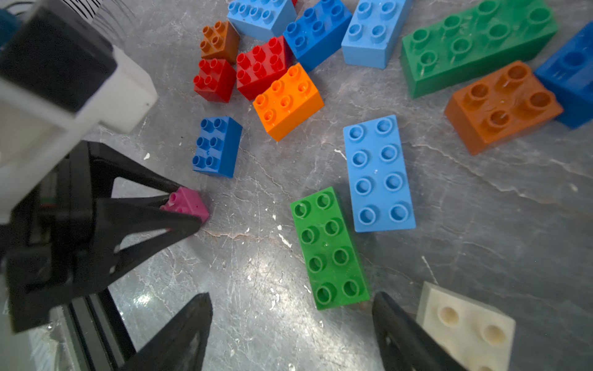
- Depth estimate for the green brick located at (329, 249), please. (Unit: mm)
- 127 mm
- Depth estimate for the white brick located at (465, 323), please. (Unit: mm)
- 94 mm
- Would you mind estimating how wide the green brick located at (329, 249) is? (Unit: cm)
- 3.2 cm
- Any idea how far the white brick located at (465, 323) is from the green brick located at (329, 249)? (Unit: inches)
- 2.7 in
